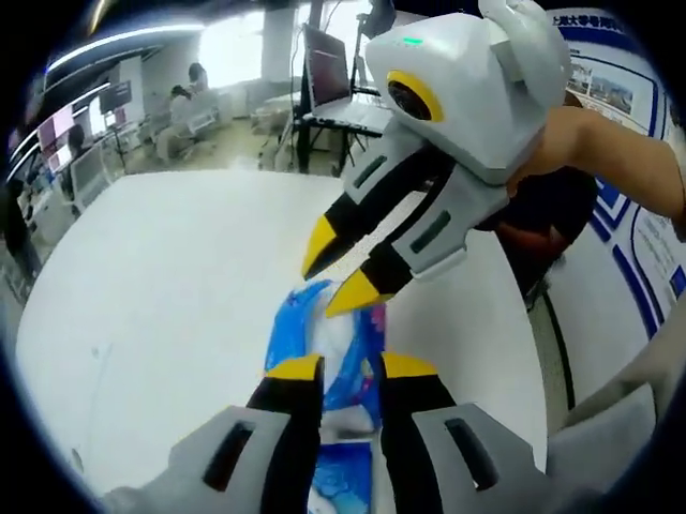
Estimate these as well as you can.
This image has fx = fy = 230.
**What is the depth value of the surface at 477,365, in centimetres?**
20.6 centimetres

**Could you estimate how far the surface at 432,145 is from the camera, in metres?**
0.113 metres

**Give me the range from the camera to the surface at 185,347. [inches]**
7.2 inches

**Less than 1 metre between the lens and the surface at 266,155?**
no

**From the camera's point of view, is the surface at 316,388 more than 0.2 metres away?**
no

